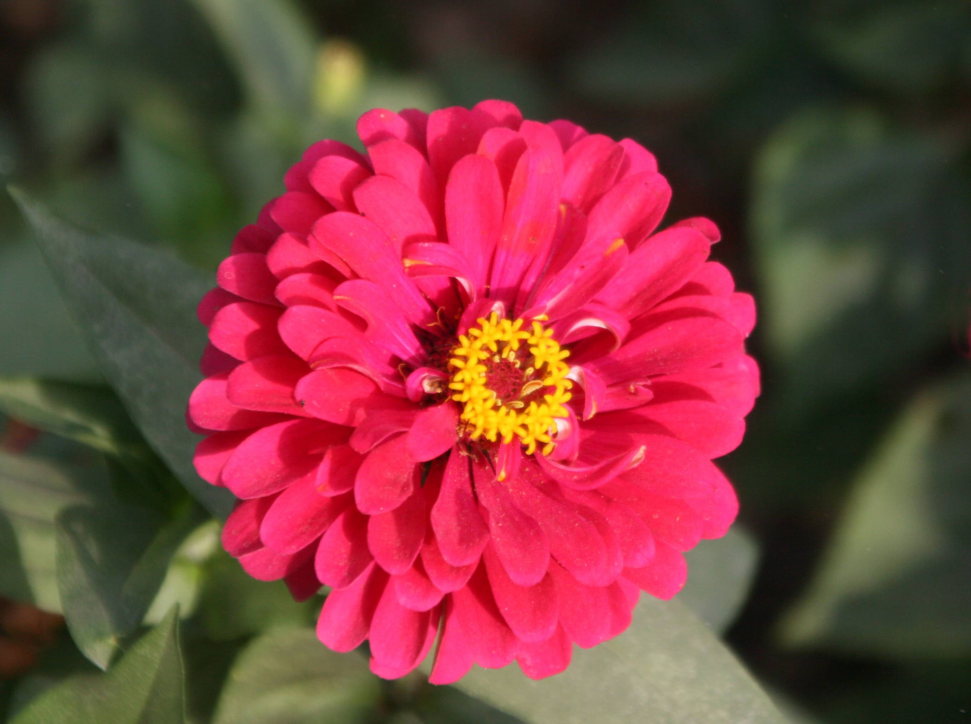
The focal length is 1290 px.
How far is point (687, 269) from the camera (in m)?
0.172
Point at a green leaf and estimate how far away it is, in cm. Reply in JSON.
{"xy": [137, 330], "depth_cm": 19.1}
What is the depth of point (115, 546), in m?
0.188
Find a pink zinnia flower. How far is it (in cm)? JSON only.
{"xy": [472, 389], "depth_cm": 17.7}
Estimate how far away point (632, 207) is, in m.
0.175
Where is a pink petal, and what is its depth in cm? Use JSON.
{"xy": [525, 225], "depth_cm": 17.5}
